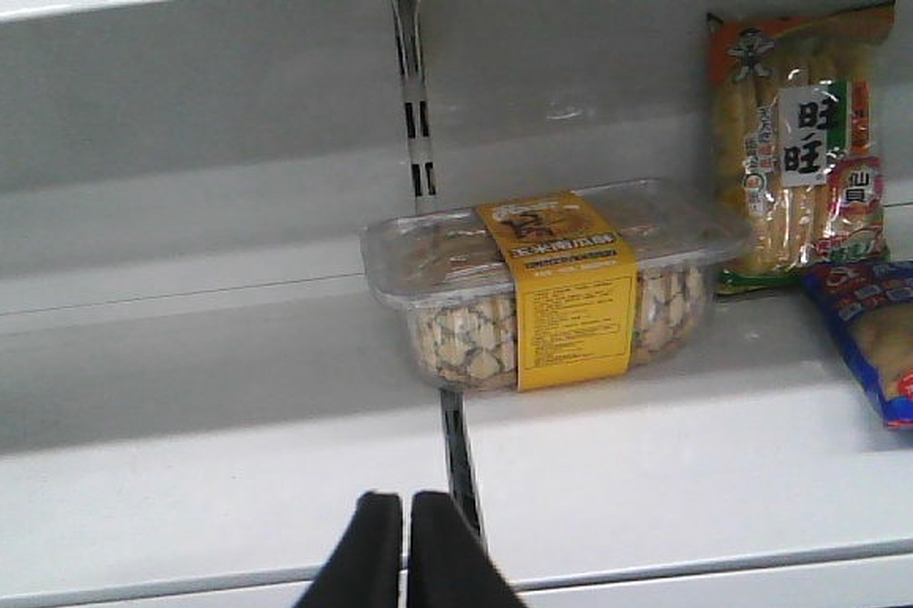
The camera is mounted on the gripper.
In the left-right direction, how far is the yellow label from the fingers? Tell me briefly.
4.2 in to the right or so.
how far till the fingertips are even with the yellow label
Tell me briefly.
Estimated 15.4 in.
